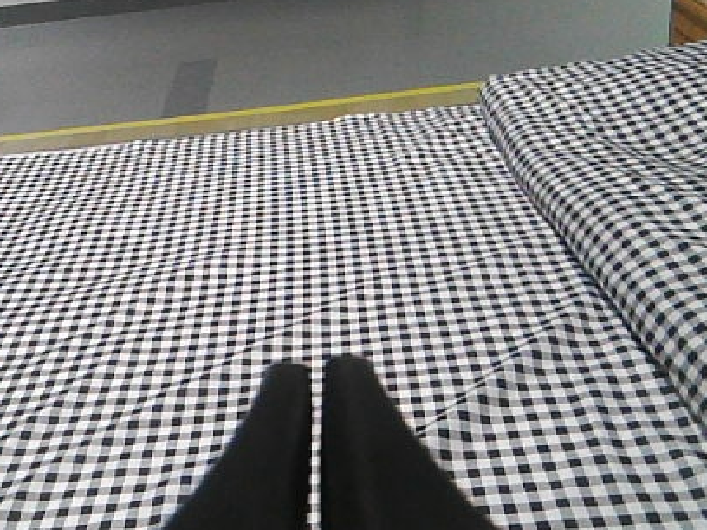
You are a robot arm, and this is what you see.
**Question:** For my depth test, please say which of the spot at column 238, row 511 and the spot at column 215, row 179 is the farther object.
**Answer:** the spot at column 215, row 179

**Question:** For my depth test, please say which of the spot at column 28, row 262 and the spot at column 106, row 156 is the farther object.
**Answer:** the spot at column 106, row 156

**Question:** For my depth test, please say which of the spot at column 447, row 58 and the spot at column 647, row 444 is the farther object.
**Answer:** the spot at column 447, row 58

**Question:** distance the spot at column 647, row 444 and the spot at column 28, row 262
**Answer:** 30.1 inches

